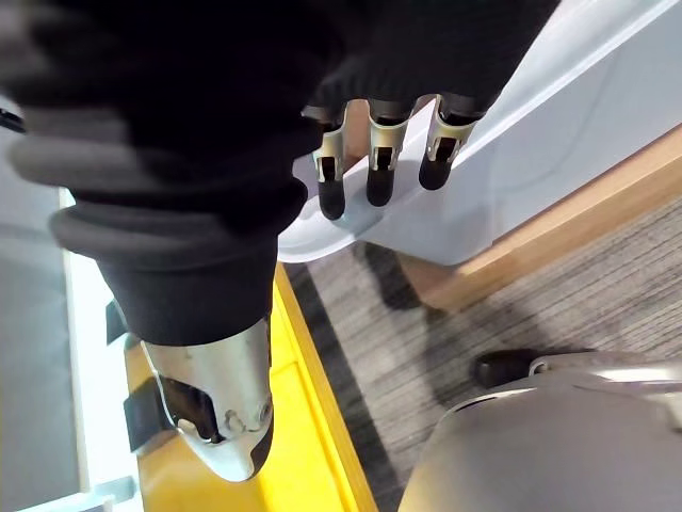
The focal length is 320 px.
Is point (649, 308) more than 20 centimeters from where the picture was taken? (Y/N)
Y
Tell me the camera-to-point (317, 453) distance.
approx. 46 centimeters
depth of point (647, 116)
approx. 25 centimeters
